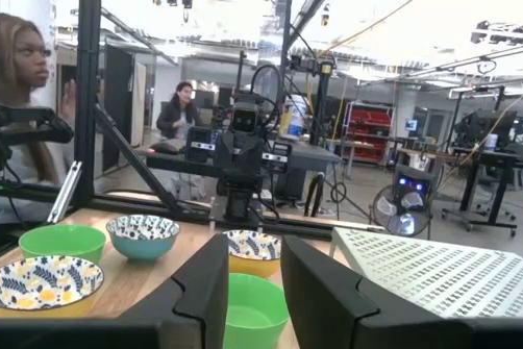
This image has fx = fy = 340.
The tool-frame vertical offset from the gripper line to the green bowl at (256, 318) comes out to twenty-six centimetres down.
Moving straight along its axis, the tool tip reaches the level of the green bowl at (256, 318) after twenty-six centimetres.
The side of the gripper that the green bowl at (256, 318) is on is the right.
